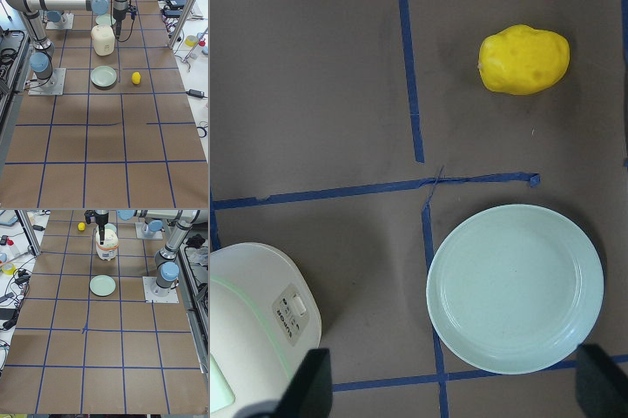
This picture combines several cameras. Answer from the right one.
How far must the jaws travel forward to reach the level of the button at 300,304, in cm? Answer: 23.9 cm.
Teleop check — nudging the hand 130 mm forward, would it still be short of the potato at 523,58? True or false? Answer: True.
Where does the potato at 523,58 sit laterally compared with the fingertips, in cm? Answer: Right: 8.5 cm.
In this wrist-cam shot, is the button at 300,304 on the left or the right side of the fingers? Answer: Left.
